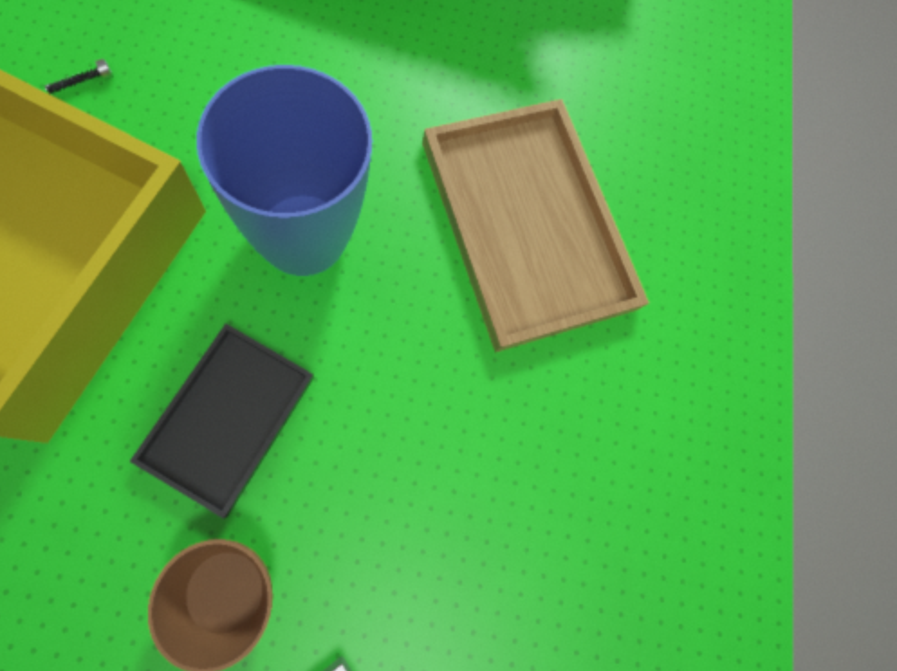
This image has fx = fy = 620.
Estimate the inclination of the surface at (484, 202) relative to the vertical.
90°
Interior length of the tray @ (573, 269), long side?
0.12 meters
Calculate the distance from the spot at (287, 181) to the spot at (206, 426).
0.13 meters
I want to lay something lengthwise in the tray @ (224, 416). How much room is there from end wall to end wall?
0.07 meters
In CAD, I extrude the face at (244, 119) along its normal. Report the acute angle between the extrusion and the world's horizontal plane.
3°
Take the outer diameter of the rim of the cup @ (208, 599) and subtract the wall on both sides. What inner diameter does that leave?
0.05 meters
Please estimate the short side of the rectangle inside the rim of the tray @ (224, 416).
0.05 meters
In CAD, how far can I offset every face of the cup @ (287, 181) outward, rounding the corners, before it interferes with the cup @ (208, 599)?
0.13 meters
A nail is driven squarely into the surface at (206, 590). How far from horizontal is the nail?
90°
